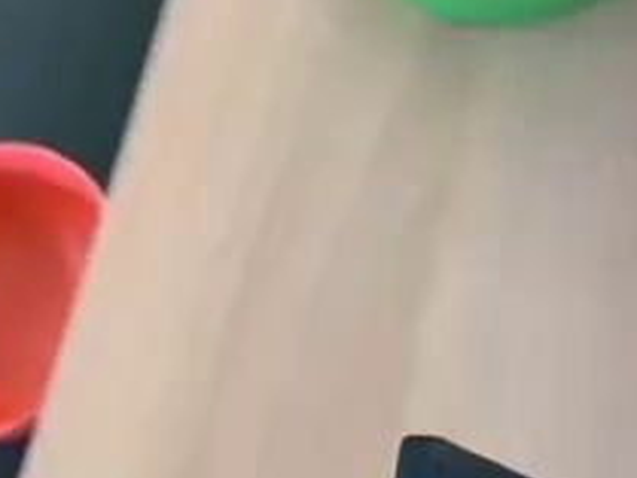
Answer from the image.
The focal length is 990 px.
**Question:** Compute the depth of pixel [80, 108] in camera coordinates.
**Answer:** About 57.0 cm.

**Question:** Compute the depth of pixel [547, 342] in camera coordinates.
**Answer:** About 31.1 cm.

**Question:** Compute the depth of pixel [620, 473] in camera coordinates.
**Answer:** About 29.3 cm.

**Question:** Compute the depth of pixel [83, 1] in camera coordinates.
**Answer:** About 60.4 cm.

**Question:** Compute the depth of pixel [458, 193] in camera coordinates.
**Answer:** About 33.4 cm.

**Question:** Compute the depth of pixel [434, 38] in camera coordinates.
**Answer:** About 36.1 cm.

